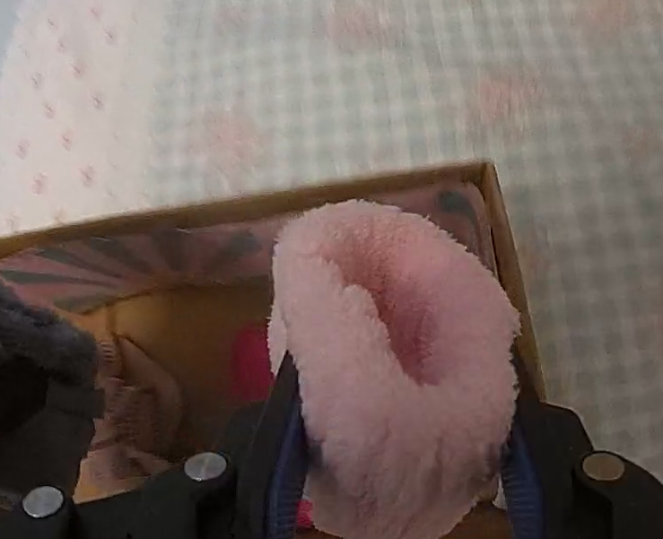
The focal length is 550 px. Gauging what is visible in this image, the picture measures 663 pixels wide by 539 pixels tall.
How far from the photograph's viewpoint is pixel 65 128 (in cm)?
35.6

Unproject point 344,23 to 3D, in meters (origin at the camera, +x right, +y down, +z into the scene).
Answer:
(0.006, -0.158, 0.334)

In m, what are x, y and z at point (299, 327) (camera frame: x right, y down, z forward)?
(-0.006, 0.011, 0.106)

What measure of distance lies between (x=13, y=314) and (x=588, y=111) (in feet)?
0.998

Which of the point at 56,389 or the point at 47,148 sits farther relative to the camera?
the point at 47,148

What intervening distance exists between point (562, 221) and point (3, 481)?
0.282 meters

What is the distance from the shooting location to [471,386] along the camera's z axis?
0.097 m

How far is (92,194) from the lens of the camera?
1.109 feet

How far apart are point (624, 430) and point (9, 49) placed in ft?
1.730

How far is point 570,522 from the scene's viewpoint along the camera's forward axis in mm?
68

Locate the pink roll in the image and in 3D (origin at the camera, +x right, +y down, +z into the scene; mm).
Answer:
[397,374], at (12, 19, 99)

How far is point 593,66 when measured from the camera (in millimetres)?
296

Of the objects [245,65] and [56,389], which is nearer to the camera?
[56,389]

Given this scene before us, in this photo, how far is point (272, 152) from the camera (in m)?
0.320

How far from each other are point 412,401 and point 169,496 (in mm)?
45

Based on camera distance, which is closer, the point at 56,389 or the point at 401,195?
the point at 56,389

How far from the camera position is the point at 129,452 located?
0.256m

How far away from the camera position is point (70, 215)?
338mm
